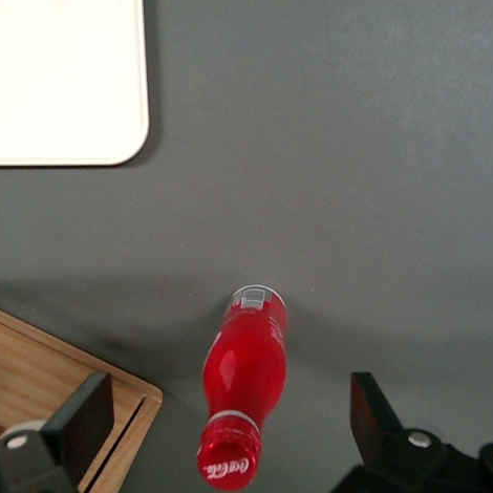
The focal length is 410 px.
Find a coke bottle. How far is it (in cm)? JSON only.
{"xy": [245, 388], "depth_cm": 21.1}
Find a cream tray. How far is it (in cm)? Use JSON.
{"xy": [22, 73], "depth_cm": 32.5}
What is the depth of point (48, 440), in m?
0.104
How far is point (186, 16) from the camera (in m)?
0.314
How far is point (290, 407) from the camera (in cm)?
37.5
